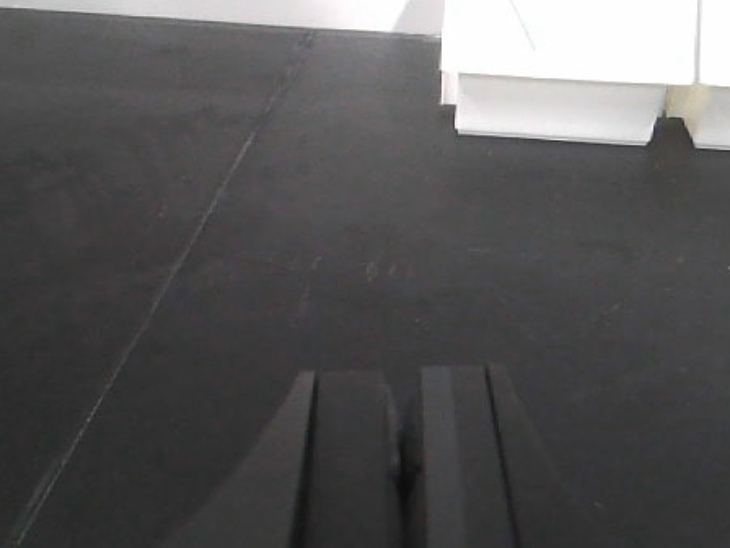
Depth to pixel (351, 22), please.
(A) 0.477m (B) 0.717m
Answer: B
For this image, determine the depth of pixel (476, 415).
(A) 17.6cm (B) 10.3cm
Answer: B
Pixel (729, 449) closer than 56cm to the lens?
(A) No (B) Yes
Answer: B
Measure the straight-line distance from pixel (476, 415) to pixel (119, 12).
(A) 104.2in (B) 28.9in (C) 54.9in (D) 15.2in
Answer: B
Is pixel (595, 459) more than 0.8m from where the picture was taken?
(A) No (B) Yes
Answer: A
